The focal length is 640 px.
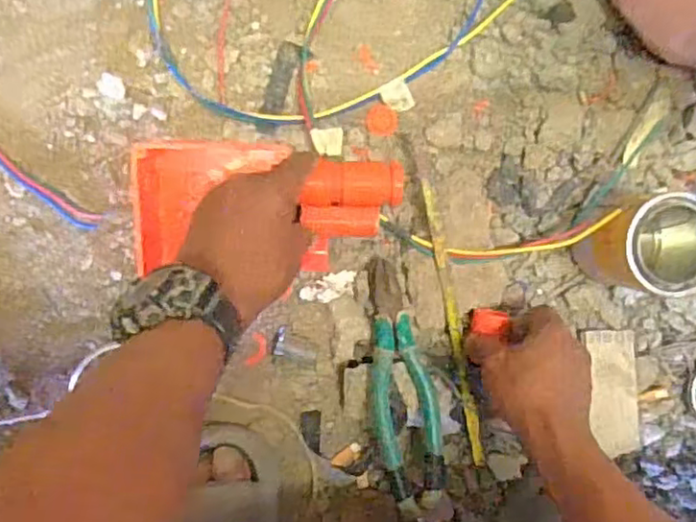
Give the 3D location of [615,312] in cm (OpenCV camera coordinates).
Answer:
(25.5, 4.9, 60.6)

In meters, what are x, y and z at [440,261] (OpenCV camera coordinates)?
(0.081, 0.000, 0.562)

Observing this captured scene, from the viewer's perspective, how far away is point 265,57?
22.54 inches

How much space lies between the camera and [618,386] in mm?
592

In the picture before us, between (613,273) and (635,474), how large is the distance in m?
0.19

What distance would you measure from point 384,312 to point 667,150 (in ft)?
1.05

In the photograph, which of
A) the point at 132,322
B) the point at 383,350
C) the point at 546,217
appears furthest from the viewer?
the point at 546,217

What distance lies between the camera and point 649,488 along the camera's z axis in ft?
1.97

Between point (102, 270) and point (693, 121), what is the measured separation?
56.8 centimetres

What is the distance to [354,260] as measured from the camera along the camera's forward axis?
0.58 m

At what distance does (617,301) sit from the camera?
1.988 ft

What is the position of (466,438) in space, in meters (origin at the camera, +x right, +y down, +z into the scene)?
(0.110, 0.166, 0.595)

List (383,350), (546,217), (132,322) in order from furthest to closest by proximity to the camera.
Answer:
1. (546,217)
2. (383,350)
3. (132,322)

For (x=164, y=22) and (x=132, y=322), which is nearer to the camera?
(x=132, y=322)

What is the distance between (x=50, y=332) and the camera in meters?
0.56

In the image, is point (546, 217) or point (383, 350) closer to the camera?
point (383, 350)

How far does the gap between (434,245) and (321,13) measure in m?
0.23

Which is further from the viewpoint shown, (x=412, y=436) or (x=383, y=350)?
(x=412, y=436)

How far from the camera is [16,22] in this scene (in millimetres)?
539

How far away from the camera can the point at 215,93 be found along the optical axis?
568 millimetres

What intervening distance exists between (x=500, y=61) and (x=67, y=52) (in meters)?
0.39

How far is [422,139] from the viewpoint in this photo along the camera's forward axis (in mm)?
588

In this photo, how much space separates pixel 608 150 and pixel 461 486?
0.35 metres
